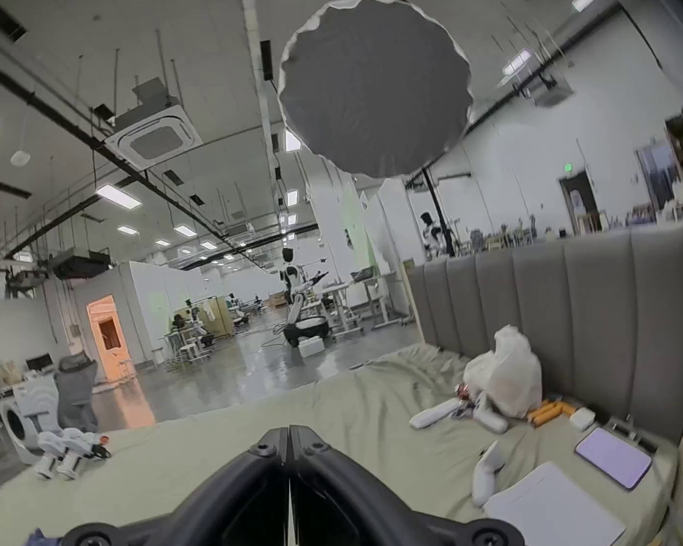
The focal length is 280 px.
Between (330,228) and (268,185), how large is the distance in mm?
2913

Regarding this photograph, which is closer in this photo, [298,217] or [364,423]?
[364,423]

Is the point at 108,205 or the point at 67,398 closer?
the point at 67,398

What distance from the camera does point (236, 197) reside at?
766.2cm

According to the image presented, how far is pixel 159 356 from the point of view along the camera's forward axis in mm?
5743

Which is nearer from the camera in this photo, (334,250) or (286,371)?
(286,371)

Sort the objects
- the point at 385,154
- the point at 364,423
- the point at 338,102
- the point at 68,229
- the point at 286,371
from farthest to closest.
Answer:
the point at 68,229 → the point at 286,371 → the point at 385,154 → the point at 338,102 → the point at 364,423

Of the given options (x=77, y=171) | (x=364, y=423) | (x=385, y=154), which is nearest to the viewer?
(x=364, y=423)

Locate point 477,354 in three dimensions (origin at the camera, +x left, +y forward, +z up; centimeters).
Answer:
(-46.3, 84.8, -25.6)

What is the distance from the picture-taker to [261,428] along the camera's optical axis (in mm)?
808

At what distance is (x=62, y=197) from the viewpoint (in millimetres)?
4276

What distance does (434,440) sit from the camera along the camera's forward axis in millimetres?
546

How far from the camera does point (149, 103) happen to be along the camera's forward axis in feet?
8.148

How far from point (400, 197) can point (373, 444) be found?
2678 millimetres

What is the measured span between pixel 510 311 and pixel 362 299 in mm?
4848

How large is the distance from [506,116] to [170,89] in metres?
7.303

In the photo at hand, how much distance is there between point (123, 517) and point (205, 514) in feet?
2.531

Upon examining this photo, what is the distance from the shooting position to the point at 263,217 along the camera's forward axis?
7.622m

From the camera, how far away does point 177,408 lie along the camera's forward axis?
2.568 m

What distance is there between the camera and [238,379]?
3227 millimetres

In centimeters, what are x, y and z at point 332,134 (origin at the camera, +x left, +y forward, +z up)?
(2.2, 118.4, 62.9)

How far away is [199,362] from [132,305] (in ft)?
9.083

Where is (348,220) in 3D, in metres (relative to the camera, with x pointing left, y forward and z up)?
(-0.126, 4.780, 0.907)
